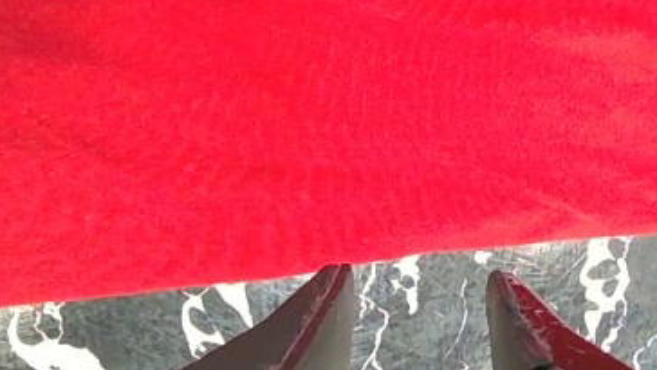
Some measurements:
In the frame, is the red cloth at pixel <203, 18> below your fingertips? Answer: no
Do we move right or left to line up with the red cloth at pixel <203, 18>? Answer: left
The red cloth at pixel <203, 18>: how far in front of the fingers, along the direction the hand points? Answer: approx. 0.085 meters
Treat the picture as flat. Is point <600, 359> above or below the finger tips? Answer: below
